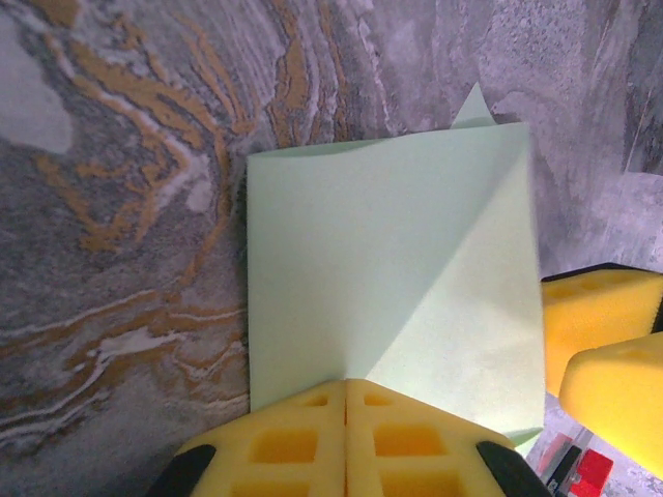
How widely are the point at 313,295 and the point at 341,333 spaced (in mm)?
14

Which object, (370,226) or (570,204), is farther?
(570,204)

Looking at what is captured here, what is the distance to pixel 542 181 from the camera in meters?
0.150

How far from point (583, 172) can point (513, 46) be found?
0.105 metres

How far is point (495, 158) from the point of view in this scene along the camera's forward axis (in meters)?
0.110

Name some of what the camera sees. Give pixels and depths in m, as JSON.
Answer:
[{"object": "sheet", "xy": [394, 269], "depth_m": 0.091}]

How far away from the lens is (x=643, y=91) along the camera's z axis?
224mm

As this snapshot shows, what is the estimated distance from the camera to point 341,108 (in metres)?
0.070

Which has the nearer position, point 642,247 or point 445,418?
point 445,418

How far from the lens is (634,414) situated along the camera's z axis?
9.0 centimetres

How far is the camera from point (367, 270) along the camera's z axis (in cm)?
8.5

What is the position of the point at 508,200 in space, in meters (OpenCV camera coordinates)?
(0.051, -0.014, 0.119)

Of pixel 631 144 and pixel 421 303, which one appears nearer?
pixel 421 303

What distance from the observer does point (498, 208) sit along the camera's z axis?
11.7 cm

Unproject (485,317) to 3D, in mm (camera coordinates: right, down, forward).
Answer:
(45, 21, 123)

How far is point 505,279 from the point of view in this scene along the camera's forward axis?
124mm

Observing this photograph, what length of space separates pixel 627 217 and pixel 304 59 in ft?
1.049

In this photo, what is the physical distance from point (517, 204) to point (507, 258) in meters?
0.017
